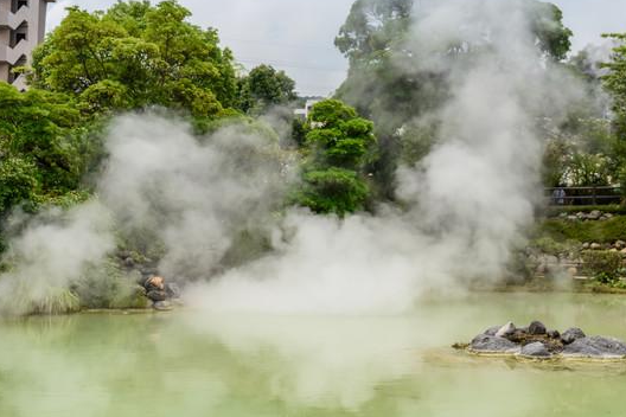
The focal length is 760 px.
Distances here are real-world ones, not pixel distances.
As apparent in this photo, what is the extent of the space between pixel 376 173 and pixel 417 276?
6.39 m

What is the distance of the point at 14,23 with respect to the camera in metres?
35.2

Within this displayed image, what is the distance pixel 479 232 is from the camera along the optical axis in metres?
21.0

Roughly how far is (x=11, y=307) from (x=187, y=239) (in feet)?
15.6

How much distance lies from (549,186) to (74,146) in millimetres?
15994

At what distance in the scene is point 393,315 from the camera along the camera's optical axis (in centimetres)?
1473

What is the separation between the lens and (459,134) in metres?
22.5

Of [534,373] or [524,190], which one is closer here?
[534,373]

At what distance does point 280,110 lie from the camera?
29448mm

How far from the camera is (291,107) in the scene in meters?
32.1

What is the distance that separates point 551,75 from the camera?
82.0ft

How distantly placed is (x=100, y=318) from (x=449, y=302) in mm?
7747

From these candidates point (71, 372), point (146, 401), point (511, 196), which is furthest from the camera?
point (511, 196)

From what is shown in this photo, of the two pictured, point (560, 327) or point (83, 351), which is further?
point (560, 327)

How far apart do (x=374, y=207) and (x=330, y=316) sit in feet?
28.8

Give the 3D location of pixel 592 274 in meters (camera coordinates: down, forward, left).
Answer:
(1.83, 20.84, -7.77)

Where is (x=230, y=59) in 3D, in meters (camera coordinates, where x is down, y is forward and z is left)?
(-4.66, 23.86, 2.57)

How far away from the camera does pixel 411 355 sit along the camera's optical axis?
10.1 m

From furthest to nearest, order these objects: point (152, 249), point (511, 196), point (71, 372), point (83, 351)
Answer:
point (511, 196) > point (152, 249) > point (83, 351) > point (71, 372)

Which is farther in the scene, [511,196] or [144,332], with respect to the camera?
[511,196]

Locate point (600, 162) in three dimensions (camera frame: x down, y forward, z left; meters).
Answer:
(-1.56, 25.53, -9.84)

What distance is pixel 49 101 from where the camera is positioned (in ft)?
61.9

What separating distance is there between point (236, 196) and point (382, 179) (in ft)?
22.5
